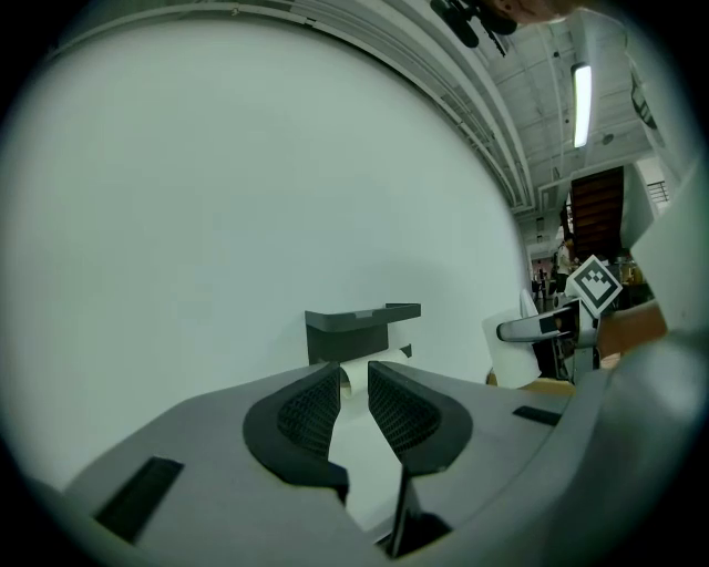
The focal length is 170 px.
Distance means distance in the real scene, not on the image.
straight-line distance the point at 214,347 to the point at 254,218 - 202 millimeters
straight-line distance the point at 479,321 to the point at 291,144 - 917 millimeters
straight-line distance the point at 388,290 to the point at 208,225 - 350 millimeters
the point at 208,225 z-depth - 194 millimeters
the point at 479,321 camera distance - 650 millimeters
the point at 291,144 depth estimate - 271 millimeters
the point at 214,347 depth from viewpoint - 186 millimeters
the point at 369,234 depth (from camera) - 348 millimeters
